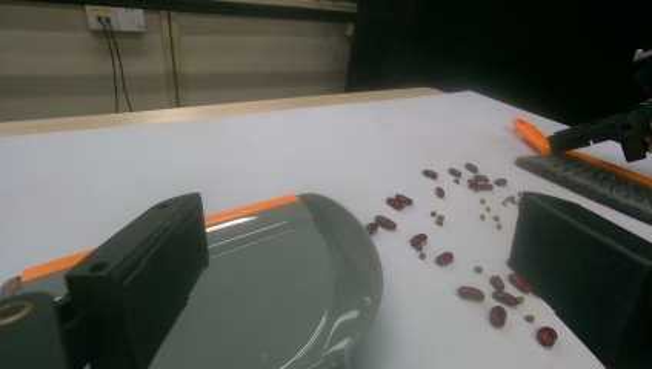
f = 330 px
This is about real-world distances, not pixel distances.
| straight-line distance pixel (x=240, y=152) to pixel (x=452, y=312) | 24.0 cm |
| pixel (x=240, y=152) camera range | 33.8 cm |
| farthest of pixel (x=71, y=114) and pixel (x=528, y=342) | Pixel (x=71, y=114) |
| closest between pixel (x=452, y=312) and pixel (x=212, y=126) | Pixel (x=452, y=312) |
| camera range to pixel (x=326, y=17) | 130.2 cm |
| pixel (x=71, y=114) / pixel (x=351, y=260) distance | 137.4 cm |
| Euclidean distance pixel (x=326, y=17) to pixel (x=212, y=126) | 110.0 cm |
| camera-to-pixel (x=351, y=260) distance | 20.2 cm |
